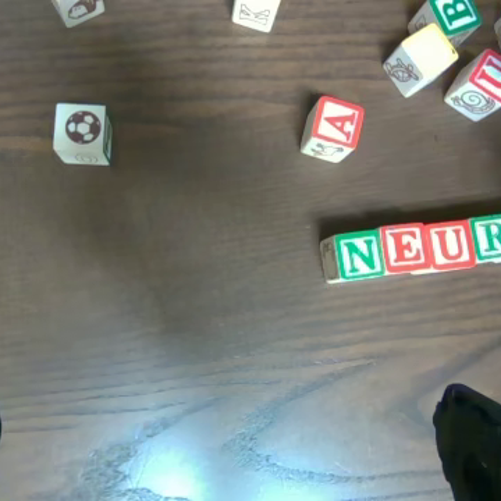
- If the end effector wanted to touch the cube located at (81, 139), how should it shift along each of its own axes (mm)? No need to be exact.
- Left: 80 mm / up: 12 mm / forward: 207 mm
